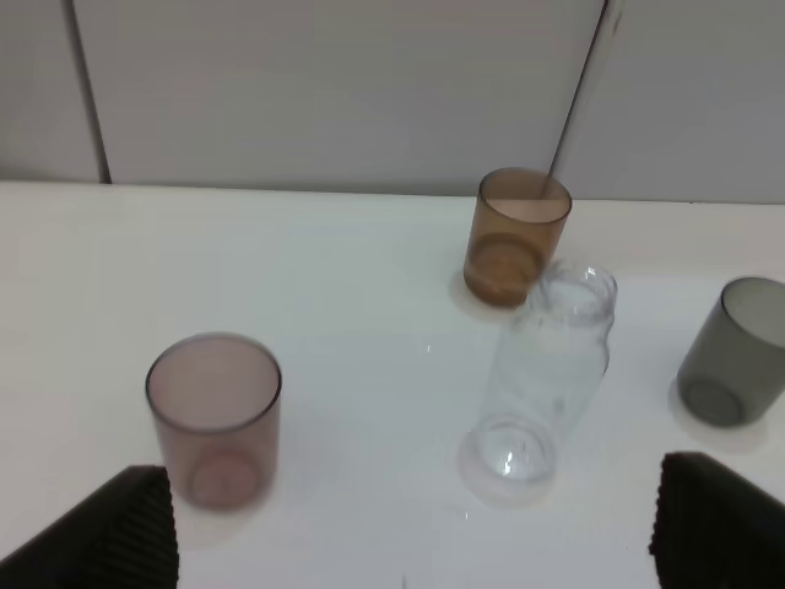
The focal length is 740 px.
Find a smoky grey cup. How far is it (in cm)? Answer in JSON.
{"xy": [734, 351], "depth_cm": 46.6}
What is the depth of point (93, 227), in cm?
62.0
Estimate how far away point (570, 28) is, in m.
0.60
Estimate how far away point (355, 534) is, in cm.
43.6
